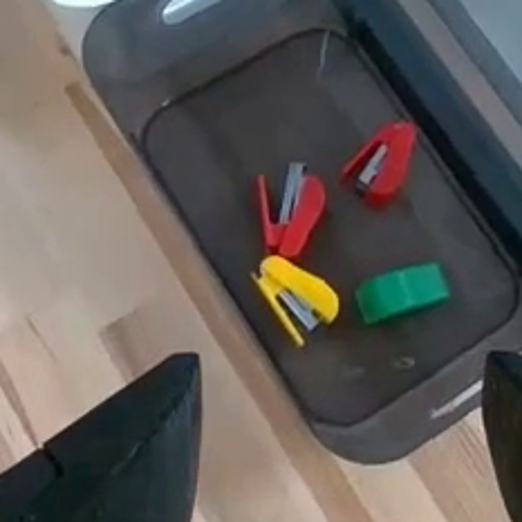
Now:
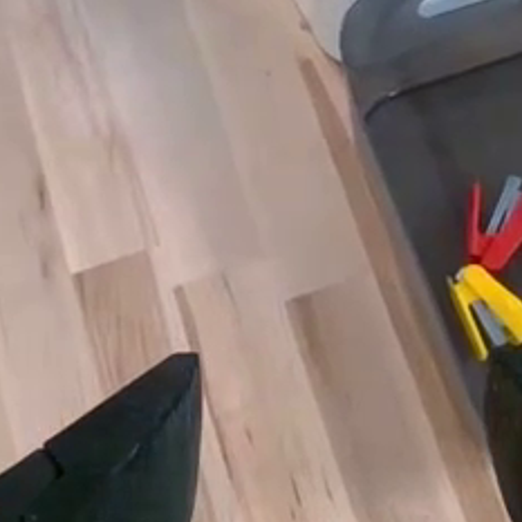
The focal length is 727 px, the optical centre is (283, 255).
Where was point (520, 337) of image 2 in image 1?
[330, 315]
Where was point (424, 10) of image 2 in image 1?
[169, 17]
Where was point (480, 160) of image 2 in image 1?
[263, 152]
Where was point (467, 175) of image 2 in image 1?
[253, 169]
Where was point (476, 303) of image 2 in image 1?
[282, 293]
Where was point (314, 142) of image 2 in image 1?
[97, 165]
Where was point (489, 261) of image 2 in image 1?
[286, 249]
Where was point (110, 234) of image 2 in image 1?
out of view
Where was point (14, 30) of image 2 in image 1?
out of view
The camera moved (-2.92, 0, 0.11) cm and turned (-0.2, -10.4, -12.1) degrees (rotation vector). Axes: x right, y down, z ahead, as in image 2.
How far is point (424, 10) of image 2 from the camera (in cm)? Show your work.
Same point in image 1: (169, 17)
Lens distortion: small
With the camera's turn undone = (169, 17) rotated by (0.2, 10.4, 12.1) degrees = (353, 11)
Parallax in x = 353 - 424 = -71 px
Pixels from centre = 353 - 283 = 70 px
Depth = (focal length × move right - pixels from centre × move ahead) / parallax = (727 × (-2.92) - 70 × 0.11) / (-71) = (-2122.84 - 7.7) / (-71) = -2130.54 / (-71) = 30.0 cm
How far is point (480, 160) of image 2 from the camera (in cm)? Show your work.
Same point in image 1: (263, 152)
Lens distortion: small
With the camera's turn undone = (263, 152) rotated by (0.2, 10.4, 12.1) degrees = (418, 160)
Parallax in x = 418 - 480 = -62 px
Pixels from centre = 418 - 283 = 135 px
Depth = (focal length × move right - pixels from centre × move ahead) / parallax = (727 × (-2.92) - 135 × 0.11) / (-62) = (-2122.84 - 14.85) / (-62) = -2137.69 / (-62) = 34.5 cm
